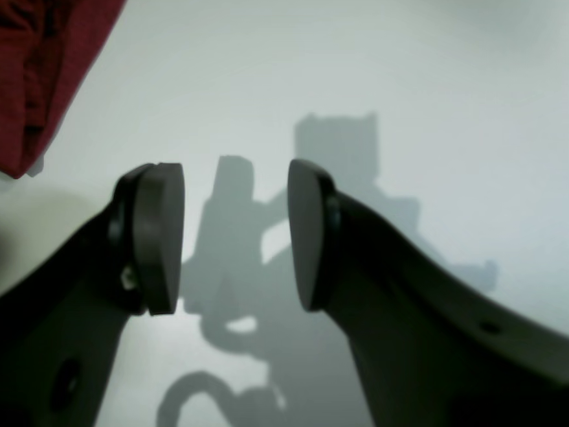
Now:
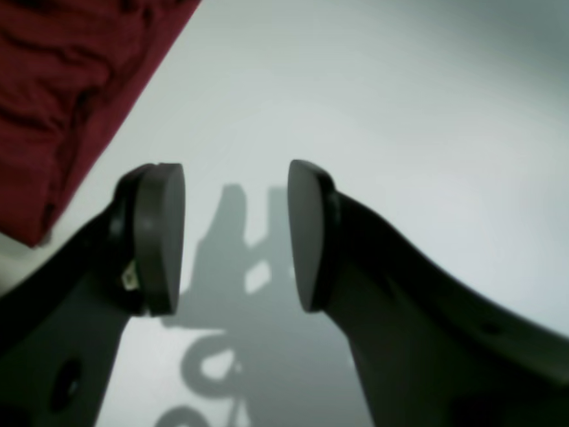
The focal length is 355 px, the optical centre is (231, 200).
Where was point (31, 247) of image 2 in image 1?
[15, 177]
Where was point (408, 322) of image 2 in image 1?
on the gripper
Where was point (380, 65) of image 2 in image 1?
out of view
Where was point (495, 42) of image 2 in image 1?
out of view
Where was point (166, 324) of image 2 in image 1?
hidden
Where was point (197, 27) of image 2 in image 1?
out of view
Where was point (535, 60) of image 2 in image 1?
out of view
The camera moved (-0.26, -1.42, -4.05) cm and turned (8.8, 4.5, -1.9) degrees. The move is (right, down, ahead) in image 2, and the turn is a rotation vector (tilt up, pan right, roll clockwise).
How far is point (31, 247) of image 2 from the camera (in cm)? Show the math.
Same point in image 1: (15, 177)
Lens distortion: small
Corrected for the turn = (15, 177) rotated by (-8.8, -4.5, 1.9) degrees = (-25, 224)
Shift in x = -25 - 31 = -56 px
Pixels from centre = -25 - 231 = -256 px
Depth = (focal length * move right - pixels from centre * move ahead) / shift = (355 * (-0.26) - (-256) * (-4.05)) / (-56) = (-92.3 - 1036.8) / (-56) = -1129.1 / (-56) = 20.2 cm
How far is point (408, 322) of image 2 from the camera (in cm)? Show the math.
Same point in image 1: it moves with the camera, so can't triangulate
Depth by eye ≈ 6.0 cm
